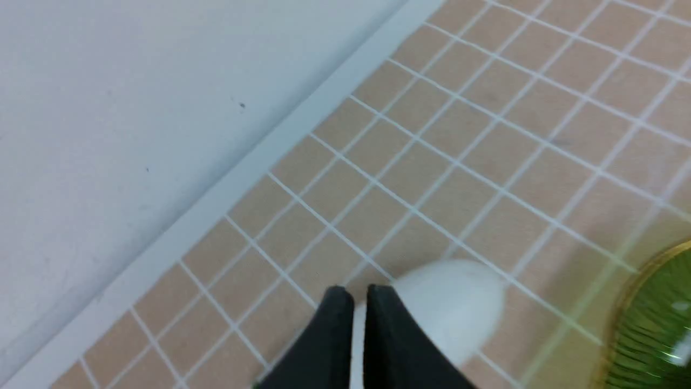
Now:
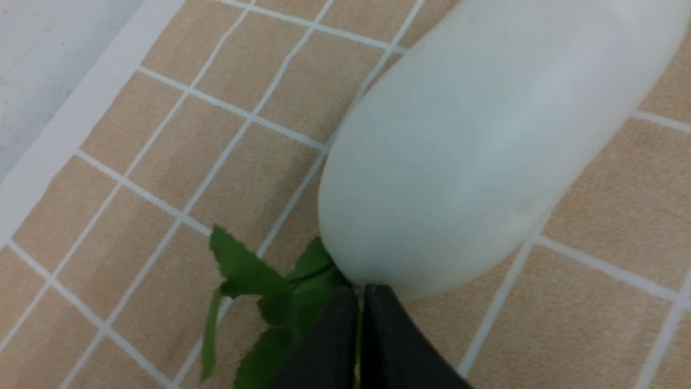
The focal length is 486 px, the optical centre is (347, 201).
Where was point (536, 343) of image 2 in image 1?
out of view
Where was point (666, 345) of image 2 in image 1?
out of view
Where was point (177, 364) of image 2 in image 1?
out of view
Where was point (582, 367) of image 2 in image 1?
out of view
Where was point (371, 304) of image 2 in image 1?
on the gripper
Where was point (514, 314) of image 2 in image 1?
out of view
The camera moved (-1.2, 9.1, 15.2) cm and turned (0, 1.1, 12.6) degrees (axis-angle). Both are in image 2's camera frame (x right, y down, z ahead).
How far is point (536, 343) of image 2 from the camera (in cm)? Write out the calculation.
Same point in image 1: out of view, so can't triangulate
Estimated depth ≈ 13.6 cm
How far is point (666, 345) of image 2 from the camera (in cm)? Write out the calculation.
Same point in image 1: out of view, so can't triangulate
Estimated depth ≈ 12.6 cm
